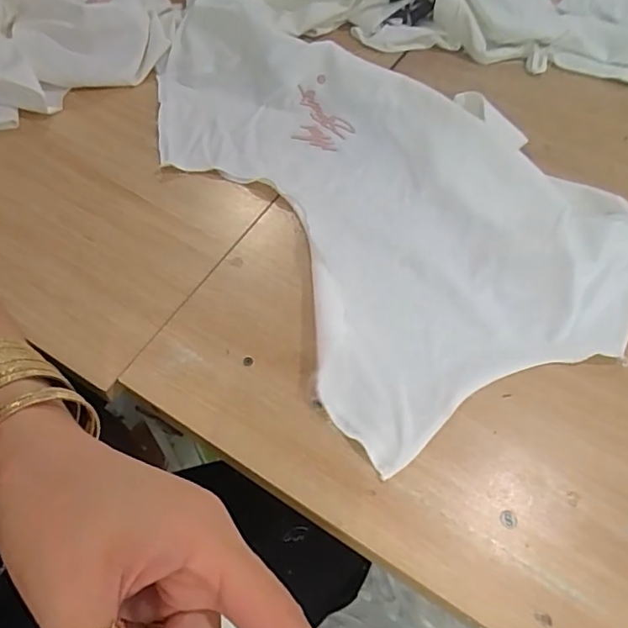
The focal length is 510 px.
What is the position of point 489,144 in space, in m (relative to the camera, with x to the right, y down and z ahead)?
(0.183, -0.179, 0.538)

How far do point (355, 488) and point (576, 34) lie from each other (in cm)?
65.0

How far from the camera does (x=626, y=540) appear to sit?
385mm

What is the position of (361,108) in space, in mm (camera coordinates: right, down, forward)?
(56, -246, 596)

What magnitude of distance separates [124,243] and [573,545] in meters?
0.442

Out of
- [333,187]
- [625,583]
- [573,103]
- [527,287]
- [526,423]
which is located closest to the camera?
[625,583]

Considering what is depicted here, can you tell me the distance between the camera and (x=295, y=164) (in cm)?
56.4

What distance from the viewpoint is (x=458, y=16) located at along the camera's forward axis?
65.6 centimetres

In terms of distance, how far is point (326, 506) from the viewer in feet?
1.230

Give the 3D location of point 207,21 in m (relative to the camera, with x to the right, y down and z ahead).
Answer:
(-0.139, -0.381, 0.628)

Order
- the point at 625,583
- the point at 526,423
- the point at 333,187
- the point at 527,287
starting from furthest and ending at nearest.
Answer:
the point at 333,187 → the point at 527,287 → the point at 526,423 → the point at 625,583

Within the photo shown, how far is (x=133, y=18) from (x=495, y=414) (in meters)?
0.621

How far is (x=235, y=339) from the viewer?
43.6 centimetres

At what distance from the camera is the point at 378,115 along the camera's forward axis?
0.590 metres

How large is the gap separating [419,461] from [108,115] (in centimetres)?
51.9

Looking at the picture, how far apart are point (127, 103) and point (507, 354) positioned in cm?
52.1

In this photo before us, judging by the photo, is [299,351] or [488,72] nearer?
[299,351]

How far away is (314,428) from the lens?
0.403 meters

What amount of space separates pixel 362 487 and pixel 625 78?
2.106 ft

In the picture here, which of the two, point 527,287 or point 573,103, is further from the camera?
point 573,103

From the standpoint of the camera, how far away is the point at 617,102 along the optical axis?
65.6 centimetres

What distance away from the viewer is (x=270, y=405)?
412mm

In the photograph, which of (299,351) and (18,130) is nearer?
(299,351)
